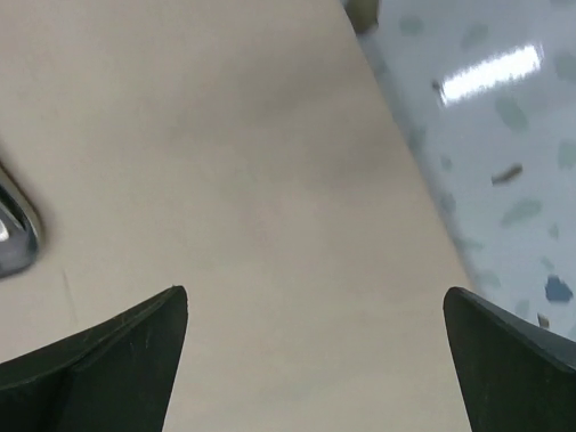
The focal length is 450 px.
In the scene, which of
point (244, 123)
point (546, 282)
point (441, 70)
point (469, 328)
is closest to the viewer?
point (469, 328)

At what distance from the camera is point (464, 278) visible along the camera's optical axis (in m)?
0.228

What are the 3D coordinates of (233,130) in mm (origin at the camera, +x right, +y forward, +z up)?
(-24, 202, 37)

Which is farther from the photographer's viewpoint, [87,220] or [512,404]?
[87,220]

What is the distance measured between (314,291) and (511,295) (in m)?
0.106

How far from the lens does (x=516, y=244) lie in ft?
0.701

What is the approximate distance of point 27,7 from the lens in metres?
0.187

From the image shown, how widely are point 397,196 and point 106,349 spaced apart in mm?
149

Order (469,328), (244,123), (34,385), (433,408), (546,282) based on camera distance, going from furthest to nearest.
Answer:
(433,408), (546,282), (244,123), (469,328), (34,385)

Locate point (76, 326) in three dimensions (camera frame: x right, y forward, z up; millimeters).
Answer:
(-131, 282, -69)

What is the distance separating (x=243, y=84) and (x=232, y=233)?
0.075 meters

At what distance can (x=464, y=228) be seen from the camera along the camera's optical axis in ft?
0.698

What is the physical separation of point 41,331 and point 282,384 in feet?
0.514

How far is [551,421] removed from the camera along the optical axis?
76 millimetres

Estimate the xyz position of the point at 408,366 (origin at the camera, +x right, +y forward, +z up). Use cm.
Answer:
(7.4, 26.7, -9.3)

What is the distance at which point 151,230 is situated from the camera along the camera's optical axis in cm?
23.7

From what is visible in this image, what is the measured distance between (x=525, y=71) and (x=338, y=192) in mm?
92

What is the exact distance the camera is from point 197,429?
1.073 feet

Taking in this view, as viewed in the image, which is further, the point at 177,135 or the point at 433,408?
the point at 433,408

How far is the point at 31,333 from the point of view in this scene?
0.291 m

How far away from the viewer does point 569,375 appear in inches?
2.83

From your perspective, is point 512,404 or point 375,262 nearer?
point 512,404

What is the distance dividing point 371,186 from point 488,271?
0.080 meters
